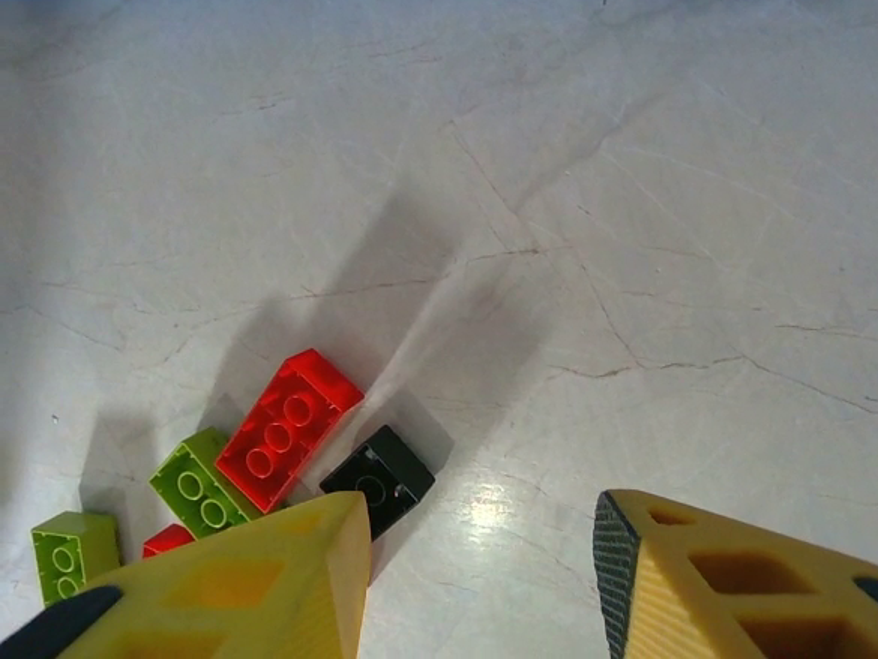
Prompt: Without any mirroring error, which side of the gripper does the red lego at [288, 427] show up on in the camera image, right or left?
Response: Left

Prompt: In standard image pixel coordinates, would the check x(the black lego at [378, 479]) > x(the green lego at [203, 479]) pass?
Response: Yes

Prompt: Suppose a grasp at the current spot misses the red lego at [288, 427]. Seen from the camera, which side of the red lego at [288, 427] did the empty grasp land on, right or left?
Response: Right

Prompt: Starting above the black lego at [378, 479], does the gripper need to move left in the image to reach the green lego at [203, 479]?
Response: Yes

